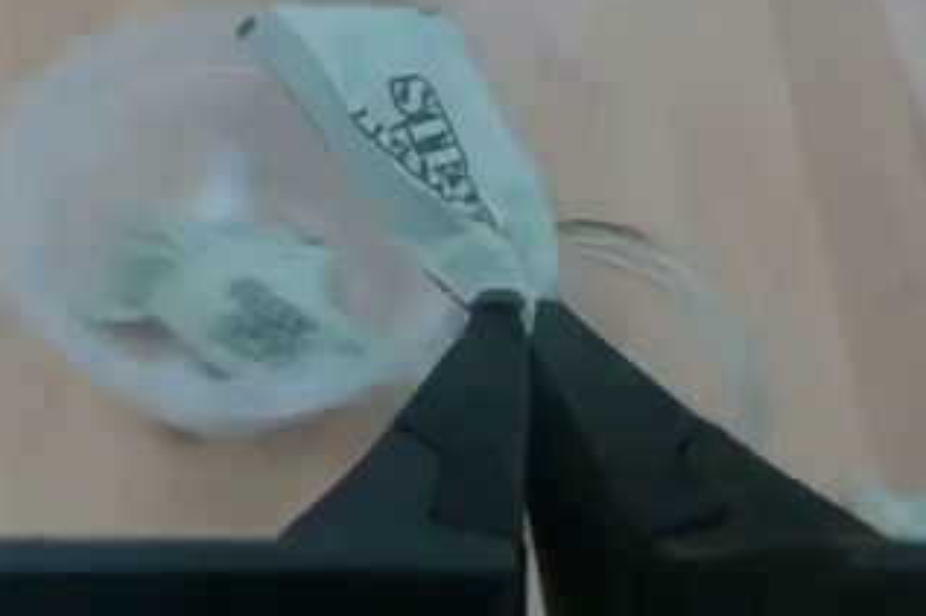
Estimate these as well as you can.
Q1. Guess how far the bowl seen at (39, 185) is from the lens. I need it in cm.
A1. 20.4 cm from the camera.

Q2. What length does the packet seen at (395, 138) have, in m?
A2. I make the packet seen at (395, 138) about 0.045 m.

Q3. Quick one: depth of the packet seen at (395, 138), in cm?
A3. I'd say 11.4 cm.

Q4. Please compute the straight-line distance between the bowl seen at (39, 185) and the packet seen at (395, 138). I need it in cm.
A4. Close to 11.9 cm.

